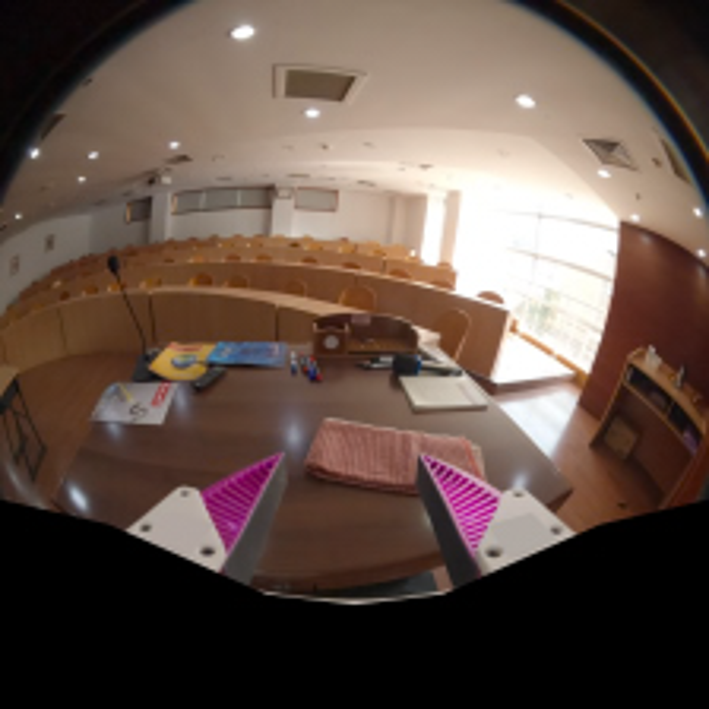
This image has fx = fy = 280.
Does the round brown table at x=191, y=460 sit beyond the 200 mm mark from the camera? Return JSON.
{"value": true}
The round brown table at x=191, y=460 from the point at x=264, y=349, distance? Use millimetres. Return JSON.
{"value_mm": 580}
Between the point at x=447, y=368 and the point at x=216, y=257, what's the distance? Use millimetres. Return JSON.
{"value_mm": 4768}
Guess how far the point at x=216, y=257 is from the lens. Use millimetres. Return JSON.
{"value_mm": 4362}
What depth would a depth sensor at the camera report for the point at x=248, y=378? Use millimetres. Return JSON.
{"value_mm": 810}
